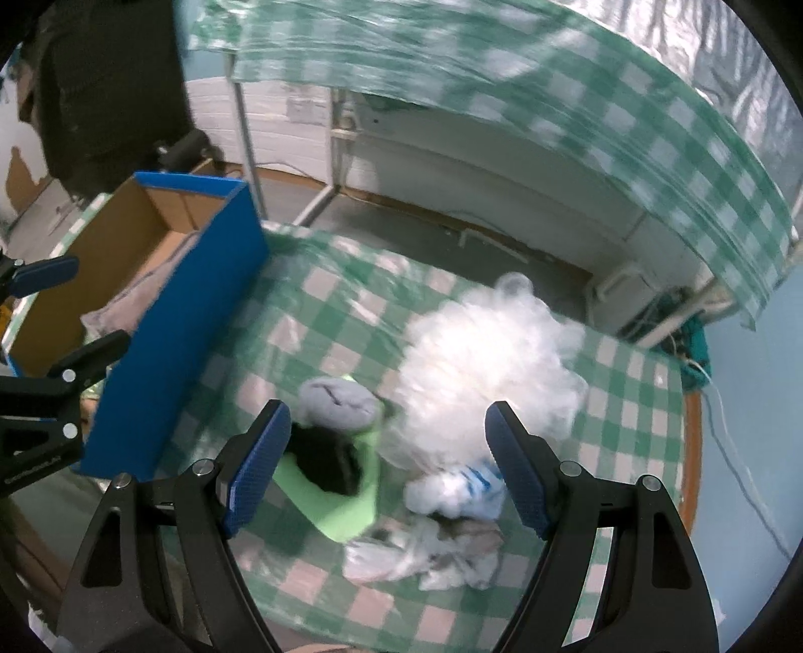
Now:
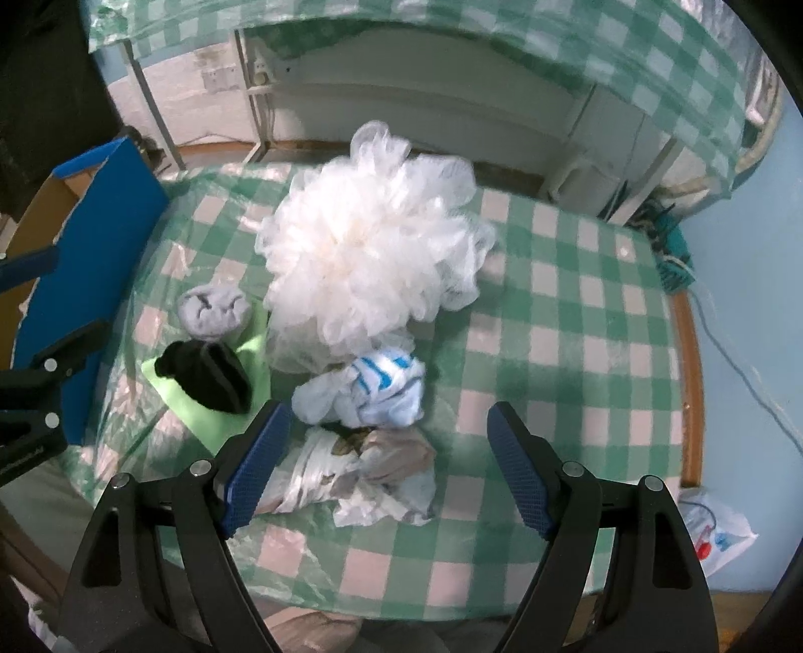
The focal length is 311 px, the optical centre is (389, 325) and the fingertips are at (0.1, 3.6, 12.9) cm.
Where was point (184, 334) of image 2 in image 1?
[304, 419]
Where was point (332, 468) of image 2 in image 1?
[438, 550]
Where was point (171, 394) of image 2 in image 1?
[283, 471]
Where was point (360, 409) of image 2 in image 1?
[463, 506]
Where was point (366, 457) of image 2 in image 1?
[460, 541]
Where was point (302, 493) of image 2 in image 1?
[410, 567]
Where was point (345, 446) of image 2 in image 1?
[444, 533]
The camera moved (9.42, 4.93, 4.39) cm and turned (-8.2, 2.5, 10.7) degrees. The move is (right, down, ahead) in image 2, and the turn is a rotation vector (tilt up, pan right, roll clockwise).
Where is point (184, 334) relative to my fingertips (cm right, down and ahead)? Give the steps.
In image 1: (304, 419)
Lens distortion: too large to triangulate
Estimated depth ≈ 23.3 cm
Right of the camera ≈ -18.2 cm
Down from the camera ≈ 0.8 cm
Offset = (right, down, depth) - fingertips = (-18.2, 0.8, 23.3) - (0.1, 3.6, 12.9) = (-18.3, -2.8, 10.4) cm
If I closed now, would that point be between the fingertips? no
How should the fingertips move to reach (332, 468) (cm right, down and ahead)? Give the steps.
In image 1: (438, 550)
Lens distortion: too large to triangulate
Estimated depth ≈ 17.5 cm
Right of the camera ≈ -3.5 cm
Down from the camera ≈ 8.8 cm
Offset = (right, down, depth) - fingertips = (-3.5, 8.8, 17.5) - (0.1, 3.6, 12.9) = (-3.6, 5.2, 4.6) cm
If I closed now, would that point be between the fingertips? no
